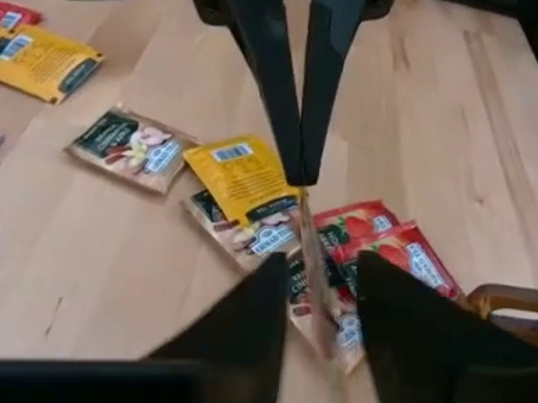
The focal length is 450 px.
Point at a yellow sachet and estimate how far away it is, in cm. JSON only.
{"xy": [45, 66], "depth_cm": 35.0}
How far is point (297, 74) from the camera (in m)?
0.42
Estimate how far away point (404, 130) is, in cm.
40.3
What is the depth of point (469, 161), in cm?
39.4
